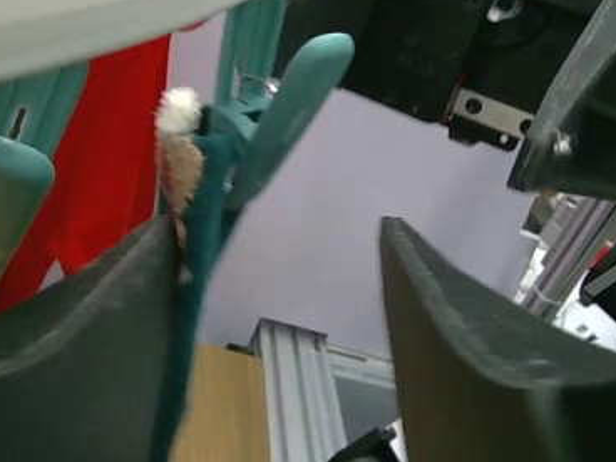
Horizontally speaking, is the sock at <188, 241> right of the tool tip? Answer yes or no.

no

